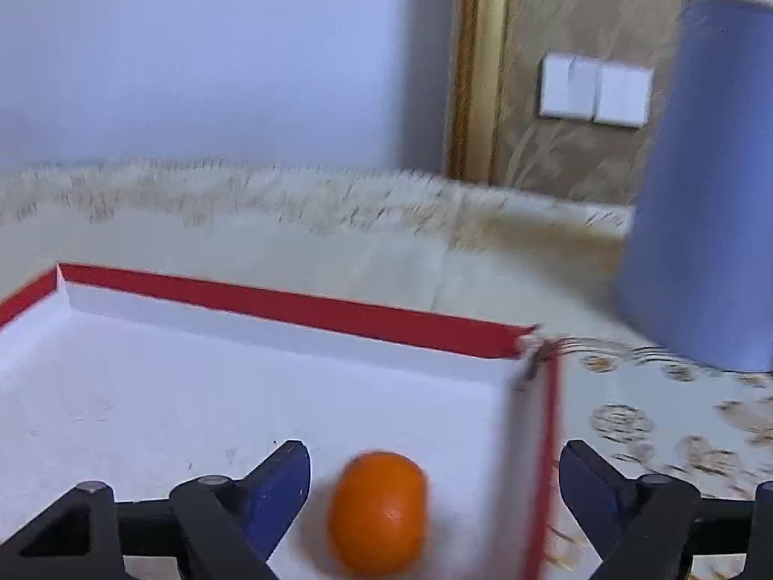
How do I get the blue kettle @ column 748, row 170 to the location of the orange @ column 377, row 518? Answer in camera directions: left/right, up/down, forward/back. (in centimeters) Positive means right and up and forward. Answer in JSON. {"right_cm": -19.5, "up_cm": -15.0, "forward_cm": -9.5}
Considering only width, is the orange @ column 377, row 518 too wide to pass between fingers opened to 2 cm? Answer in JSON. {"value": true}
